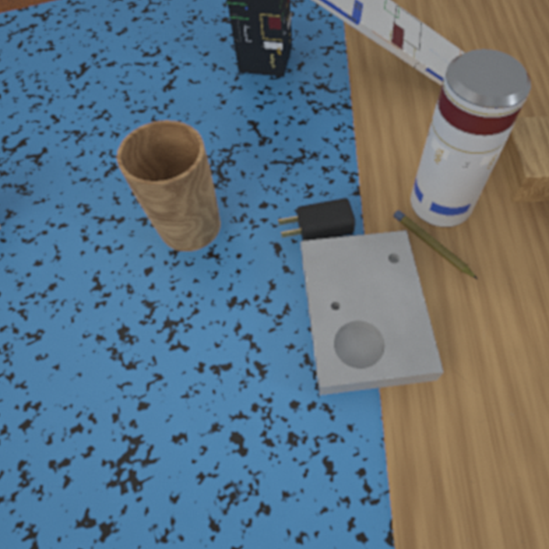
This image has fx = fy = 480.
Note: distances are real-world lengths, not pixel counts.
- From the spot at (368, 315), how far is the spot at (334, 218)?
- roughly 87 millimetres
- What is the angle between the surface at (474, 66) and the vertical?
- roughly 90°
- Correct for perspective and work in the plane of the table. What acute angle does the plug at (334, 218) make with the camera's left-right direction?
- roughly 11°
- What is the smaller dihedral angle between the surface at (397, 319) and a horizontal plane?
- roughly 0°
